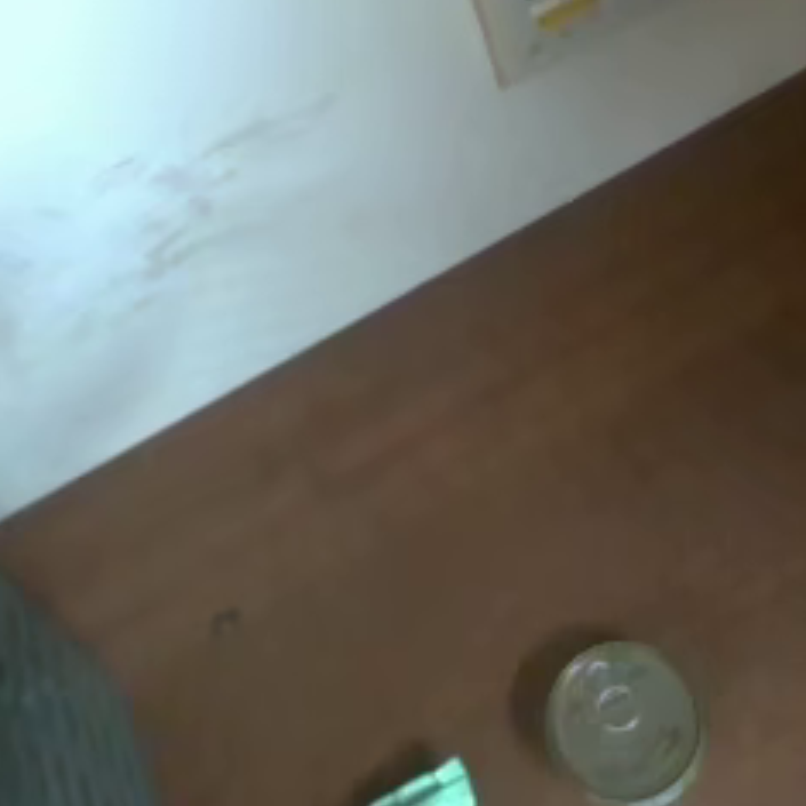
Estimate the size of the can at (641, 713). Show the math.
Real span ≈ 6.8 cm
Edge pixels: (577, 778), (679, 676)
Apparent span = sqrt((679 - 577)^2 + (778 - 676)^2) = 144 px
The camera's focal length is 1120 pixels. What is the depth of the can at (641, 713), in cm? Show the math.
Depth = focal length * real span / apparent span = 1120 * 6.8 / 144 = 52.9 cm
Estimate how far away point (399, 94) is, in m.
0.623
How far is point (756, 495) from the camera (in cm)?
61.6
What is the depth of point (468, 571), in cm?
63.0
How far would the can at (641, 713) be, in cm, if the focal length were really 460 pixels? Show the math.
Depth = focal length * real span / apparent span = 460 * 6.8 / 144 = 21.7 cm
